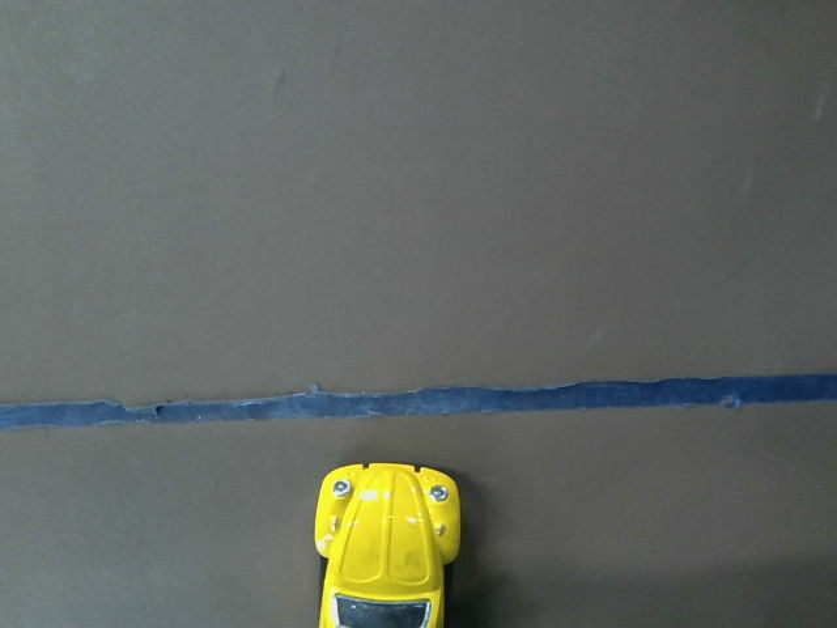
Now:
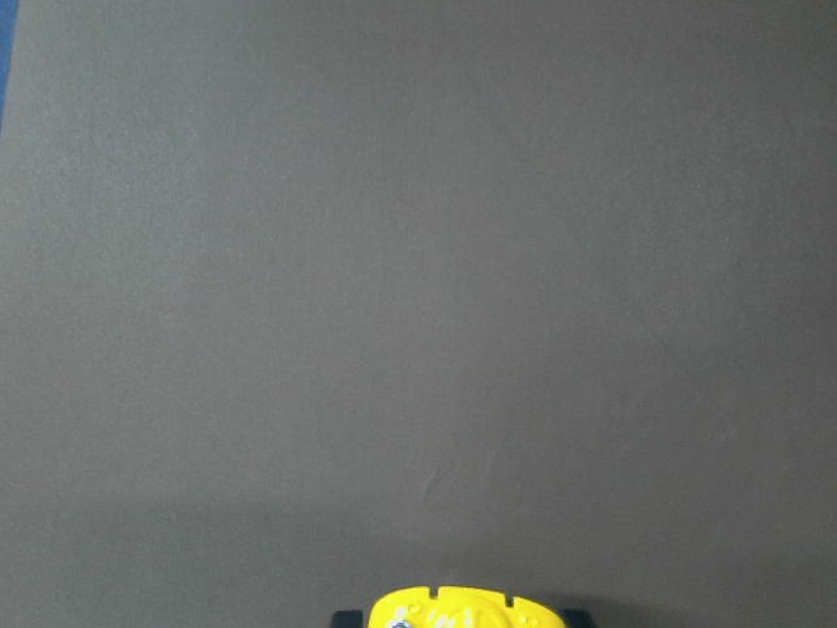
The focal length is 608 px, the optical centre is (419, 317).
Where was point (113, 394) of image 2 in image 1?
out of view
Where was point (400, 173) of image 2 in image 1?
out of view
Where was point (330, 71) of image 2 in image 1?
out of view
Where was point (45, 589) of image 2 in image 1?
out of view
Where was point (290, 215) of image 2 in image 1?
out of view
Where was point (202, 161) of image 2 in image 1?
out of view
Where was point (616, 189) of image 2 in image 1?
out of view
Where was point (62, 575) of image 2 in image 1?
out of view
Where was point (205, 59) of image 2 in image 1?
out of view
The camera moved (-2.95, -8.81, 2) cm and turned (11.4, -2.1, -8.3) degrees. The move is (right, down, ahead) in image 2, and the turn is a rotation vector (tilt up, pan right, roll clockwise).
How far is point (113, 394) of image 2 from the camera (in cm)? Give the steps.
Match in image 1: out of view, so can't triangulate
Depth ~ 19.2 cm
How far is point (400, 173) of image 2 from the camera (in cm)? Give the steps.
Match in image 1: out of view, so can't triangulate
Depth ~ 19.1 cm
